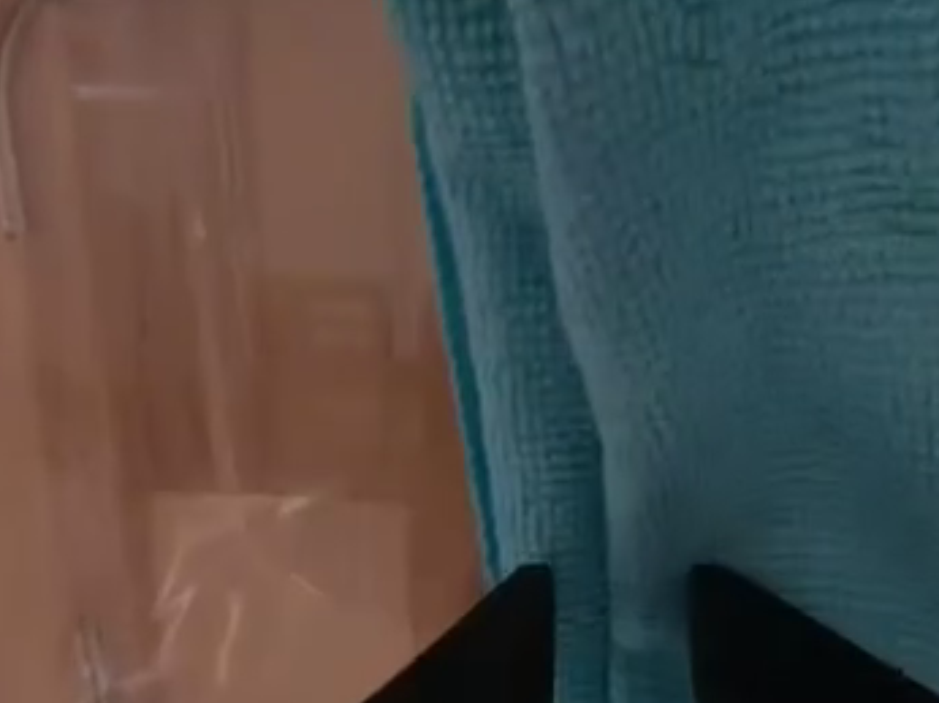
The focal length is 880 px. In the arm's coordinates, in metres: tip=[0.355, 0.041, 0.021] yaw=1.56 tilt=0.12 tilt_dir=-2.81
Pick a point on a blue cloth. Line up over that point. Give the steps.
Blue cloth: pixel (896, 232)
Spot straight below the gripper: (638, 609)
Error right in the image ≈ 0.029 m
Error up in the image ≈ 0.046 m
Image right, in the arm's axes = (cos(yaw), sin(yaw)) = (cos(1.56), sin(1.56)) = (0.011, 1.000)
Image up, in the arm's axes = (-sin(yaw), cos(yaw)) = (-1.000, 0.011)
Move = error right × image right + error up × image up = 0.029 × (0.011, 1.000) + 0.046 × (-1.000, 0.011) = (-0.046, 0.030) m
Target = tip + move = (0.355, 0.041) + (-0.046, 0.030) = (0.309, 0.071) m
Distance to move = √((-0.046)² + 0.030²) = 0.055 m
Lined up before moving (within 0.02 m)? 0.055 ≥ 0.02, so no
